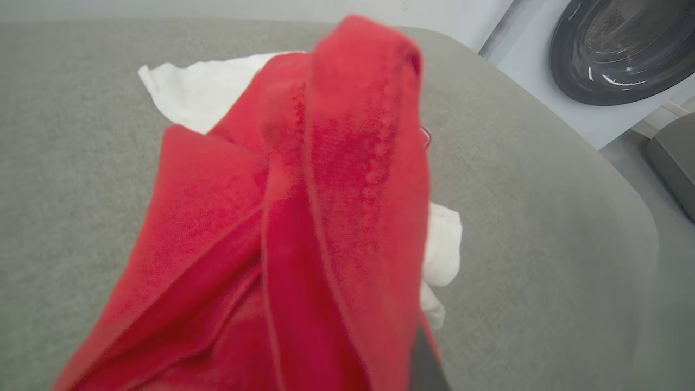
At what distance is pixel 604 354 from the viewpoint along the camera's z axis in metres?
0.181

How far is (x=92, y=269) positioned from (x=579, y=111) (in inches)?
53.37

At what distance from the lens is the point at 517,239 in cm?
20.8

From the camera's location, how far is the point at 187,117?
0.173 metres

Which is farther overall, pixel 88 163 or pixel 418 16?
pixel 418 16

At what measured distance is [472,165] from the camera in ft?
0.795

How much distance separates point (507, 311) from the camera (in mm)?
169

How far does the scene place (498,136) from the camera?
0.297 meters

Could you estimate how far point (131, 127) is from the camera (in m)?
0.159

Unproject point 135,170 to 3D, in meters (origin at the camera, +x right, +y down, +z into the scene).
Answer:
(-0.117, -0.009, 0.143)

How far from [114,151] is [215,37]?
0.564 ft

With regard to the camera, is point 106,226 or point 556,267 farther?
point 556,267

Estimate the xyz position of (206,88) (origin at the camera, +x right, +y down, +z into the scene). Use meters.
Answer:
(-0.103, -0.072, 0.193)

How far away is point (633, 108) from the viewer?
2.937 feet

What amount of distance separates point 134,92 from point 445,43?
0.486 m

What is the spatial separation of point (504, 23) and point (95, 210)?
1.248 metres

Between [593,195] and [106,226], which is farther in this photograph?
[593,195]
